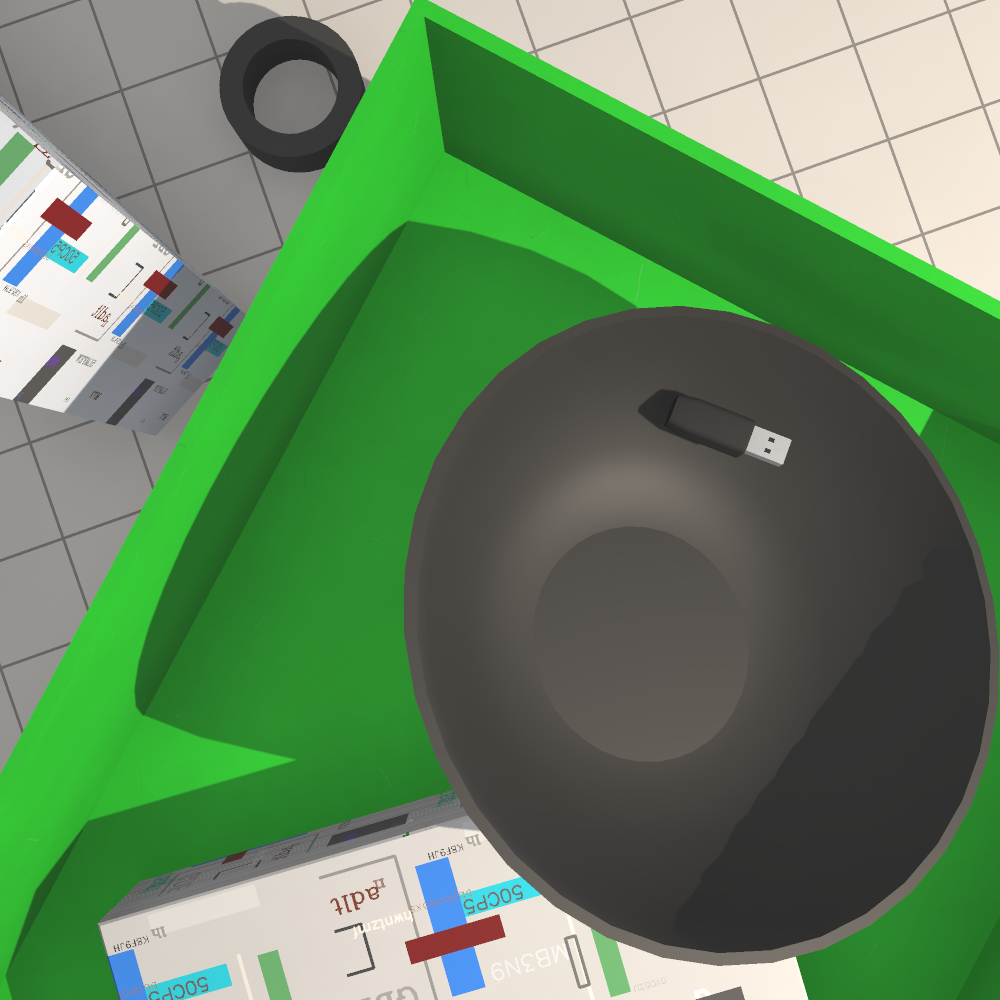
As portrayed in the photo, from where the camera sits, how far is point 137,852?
0.43m

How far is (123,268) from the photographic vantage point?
305mm

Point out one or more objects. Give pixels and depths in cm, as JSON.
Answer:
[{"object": "plug", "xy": [724, 430], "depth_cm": 37.0}]

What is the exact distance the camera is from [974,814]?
43.2 cm

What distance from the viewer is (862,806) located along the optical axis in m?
0.36

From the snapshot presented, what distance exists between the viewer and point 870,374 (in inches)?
17.02

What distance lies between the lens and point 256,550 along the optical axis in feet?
1.42

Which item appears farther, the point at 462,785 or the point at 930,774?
the point at 930,774

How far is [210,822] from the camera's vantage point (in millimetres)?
432

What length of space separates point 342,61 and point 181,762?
0.800ft

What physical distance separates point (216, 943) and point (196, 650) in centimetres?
9.8

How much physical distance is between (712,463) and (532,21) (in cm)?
17.2

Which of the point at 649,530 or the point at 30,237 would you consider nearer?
the point at 30,237

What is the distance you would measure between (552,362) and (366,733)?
159 millimetres

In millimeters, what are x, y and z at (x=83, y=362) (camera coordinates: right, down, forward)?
(-109, -36, 329)

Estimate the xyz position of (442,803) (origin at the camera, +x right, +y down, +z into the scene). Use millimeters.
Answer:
(-19, 100, 414)

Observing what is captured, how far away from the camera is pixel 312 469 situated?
0.43 m
